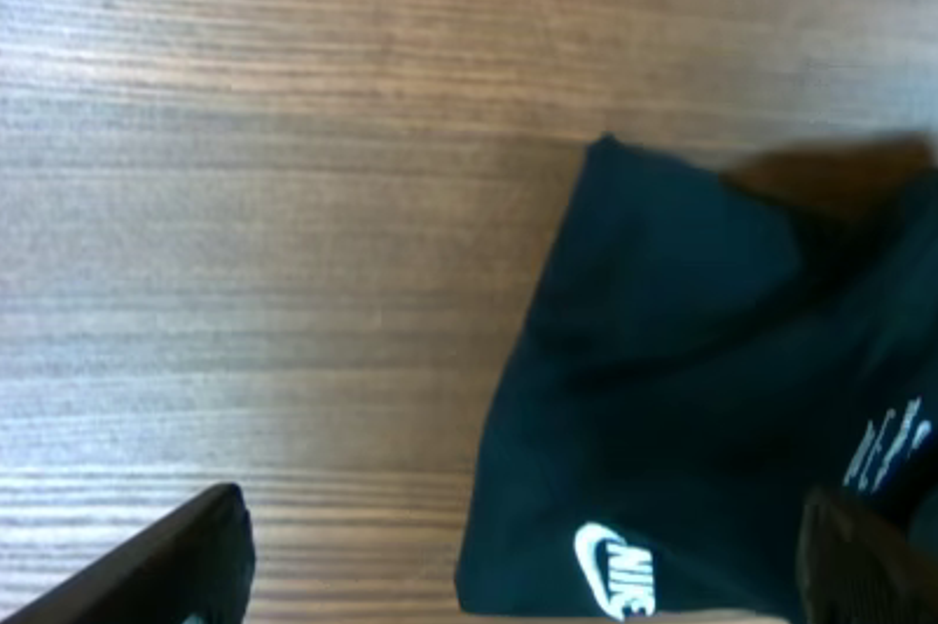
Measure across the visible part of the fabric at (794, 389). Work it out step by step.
Actual size: about 12.9 cm
Opposite edges: (780, 616), (806, 213)
Size in the image = sqrt((806 - 780)^2 + (616 - 213)^2) = 404 px
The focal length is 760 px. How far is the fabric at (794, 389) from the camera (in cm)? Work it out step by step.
Distance = focal length * actual size / size in the image = 760 * 12.9 / 404 = 24.3 cm
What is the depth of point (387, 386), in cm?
25.2
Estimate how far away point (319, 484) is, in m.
0.259
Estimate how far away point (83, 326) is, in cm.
23.0
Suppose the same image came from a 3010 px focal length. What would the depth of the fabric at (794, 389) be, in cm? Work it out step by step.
Distance = focal length * actual size / size in the image = 3010 * 12.9 / 404 = 96.1 cm
